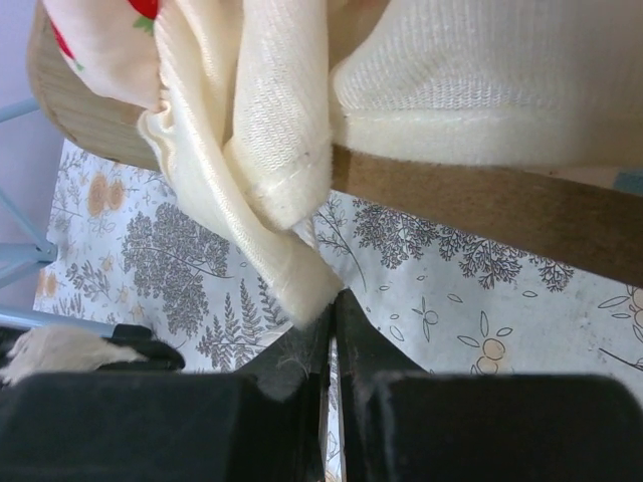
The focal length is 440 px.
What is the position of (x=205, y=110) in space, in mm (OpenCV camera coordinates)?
(-24, -27, 92)

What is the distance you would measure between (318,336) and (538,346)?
11.8 centimetres

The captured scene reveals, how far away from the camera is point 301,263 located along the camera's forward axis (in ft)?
0.338

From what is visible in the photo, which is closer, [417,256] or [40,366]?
[40,366]

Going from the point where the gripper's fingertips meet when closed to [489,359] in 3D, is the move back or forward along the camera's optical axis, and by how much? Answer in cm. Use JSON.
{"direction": "forward", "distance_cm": 3.6}

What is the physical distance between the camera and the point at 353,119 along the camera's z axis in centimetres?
8.1

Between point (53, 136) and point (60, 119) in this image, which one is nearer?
point (60, 119)

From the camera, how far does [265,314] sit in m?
0.276

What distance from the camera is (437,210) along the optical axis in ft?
0.248

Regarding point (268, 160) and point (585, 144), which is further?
point (268, 160)

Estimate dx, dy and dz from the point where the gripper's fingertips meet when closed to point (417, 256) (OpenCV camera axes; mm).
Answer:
(43, -12, 63)

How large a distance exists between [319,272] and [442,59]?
0.062m

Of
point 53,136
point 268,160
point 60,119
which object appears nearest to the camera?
point 268,160

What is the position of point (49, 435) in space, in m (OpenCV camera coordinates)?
(-0.019, 0.014, 0.031)

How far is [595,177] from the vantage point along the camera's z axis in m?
0.061

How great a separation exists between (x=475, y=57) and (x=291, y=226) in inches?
1.92

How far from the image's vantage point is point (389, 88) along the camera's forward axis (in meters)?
0.071

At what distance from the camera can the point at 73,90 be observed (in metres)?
0.144

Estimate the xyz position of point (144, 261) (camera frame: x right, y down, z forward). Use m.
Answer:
(-0.152, 0.018, 0.378)

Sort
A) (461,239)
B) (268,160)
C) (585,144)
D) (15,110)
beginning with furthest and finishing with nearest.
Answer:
(15,110) > (461,239) > (268,160) > (585,144)

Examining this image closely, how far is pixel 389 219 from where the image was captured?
0.735 feet

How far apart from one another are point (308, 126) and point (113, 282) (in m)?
0.391

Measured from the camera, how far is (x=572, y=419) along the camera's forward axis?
30 mm

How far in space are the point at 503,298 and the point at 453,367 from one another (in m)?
0.039

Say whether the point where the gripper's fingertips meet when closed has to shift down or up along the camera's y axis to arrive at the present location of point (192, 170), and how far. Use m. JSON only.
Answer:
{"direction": "up", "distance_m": 0.036}

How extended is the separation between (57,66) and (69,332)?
0.277 ft

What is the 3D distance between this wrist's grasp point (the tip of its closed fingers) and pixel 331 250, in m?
0.099
